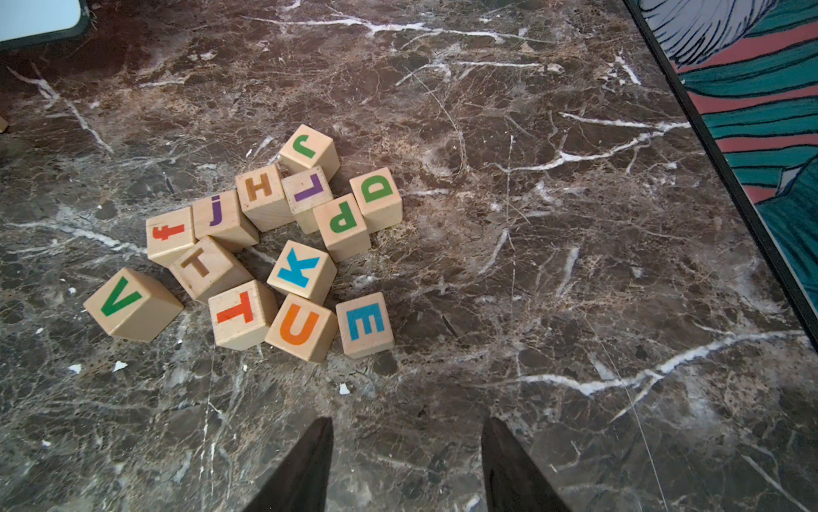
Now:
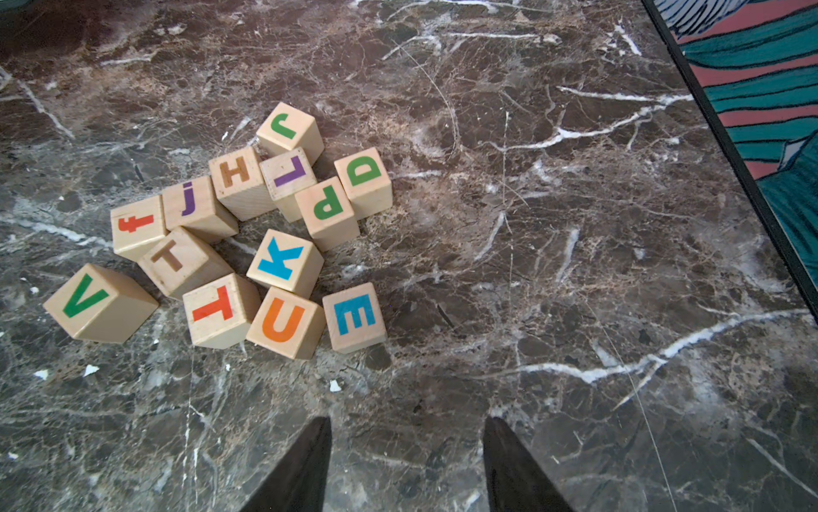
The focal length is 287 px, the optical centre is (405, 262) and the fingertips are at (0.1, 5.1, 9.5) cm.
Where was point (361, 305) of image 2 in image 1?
[371, 313]
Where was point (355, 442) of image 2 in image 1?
[362, 443]
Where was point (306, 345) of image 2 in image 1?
[319, 349]
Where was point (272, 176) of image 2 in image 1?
[292, 191]
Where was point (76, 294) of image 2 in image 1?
[113, 294]
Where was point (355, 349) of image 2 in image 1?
[365, 354]
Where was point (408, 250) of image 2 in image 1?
[416, 263]
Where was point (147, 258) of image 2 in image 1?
[177, 264]
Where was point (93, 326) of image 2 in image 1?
[126, 324]
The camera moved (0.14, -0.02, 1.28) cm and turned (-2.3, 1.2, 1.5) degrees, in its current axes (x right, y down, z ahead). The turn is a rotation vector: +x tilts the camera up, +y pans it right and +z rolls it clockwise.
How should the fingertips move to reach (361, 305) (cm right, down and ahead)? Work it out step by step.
Same point in image 1: (371, 313)
Lens distortion: small
With the camera's turn undone = (371, 313) rotated by (2.3, -1.2, -1.5) degrees = (366, 302)
Disparity in x = 366 - 361 = 5 px, too small to triangulate
Estimated depth ≈ 16.0 cm
Right of the camera ≈ -2.4 cm
Down from the camera ≈ 2.2 cm
Offset = (right, down, depth) - fingertips = (-2.4, 2.2, 16.0) - (0.1, 5.1, 9.5) = (-2.5, -2.9, 6.5) cm
Between the fingers? no
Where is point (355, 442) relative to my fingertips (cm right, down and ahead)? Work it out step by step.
Same point in image 1: (362, 443)
Lens distortion: small
With the camera's turn undone = (362, 443) rotated by (2.3, -1.2, -1.5) degrees = (361, 429)
Disparity in y = 429 - 442 = -13 px
Pixels from centre = 429 - 262 = 167 px
Depth = (focal length × move down - pixels from centre × move ahead) / disparity = (287 × (-0.02) - 167 × 1.28) / (-13) = (-5.74 - 213.76) / (-13) = -219.5 / (-13) = 16.9 cm
Right of the camera ≈ -2.9 cm
Down from the camera ≈ 9.9 cm
Offset = (right, down, depth) - fingertips = (-2.9, 9.9, 16.9) - (0.1, 5.1, 9.5) = (-3.0, 4.8, 7.4) cm
Between the fingers? no
